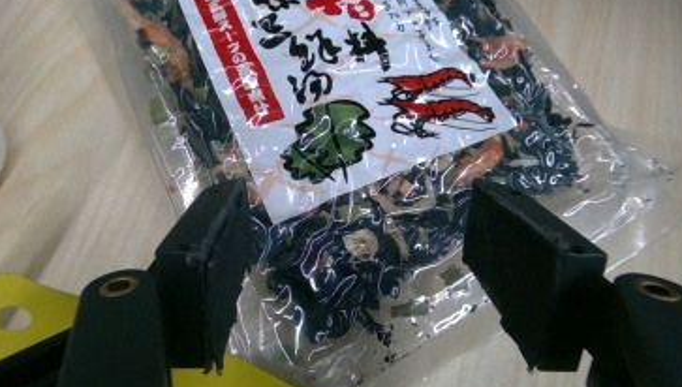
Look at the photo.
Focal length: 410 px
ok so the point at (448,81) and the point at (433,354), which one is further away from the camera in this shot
the point at (448,81)
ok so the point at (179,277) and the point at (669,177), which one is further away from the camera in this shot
the point at (669,177)
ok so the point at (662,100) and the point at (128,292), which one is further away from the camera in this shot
the point at (662,100)
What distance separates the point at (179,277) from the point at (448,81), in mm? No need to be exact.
about 128mm
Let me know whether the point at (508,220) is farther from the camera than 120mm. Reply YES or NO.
NO
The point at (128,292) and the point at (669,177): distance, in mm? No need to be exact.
about 201mm
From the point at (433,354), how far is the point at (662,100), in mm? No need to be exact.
about 155mm
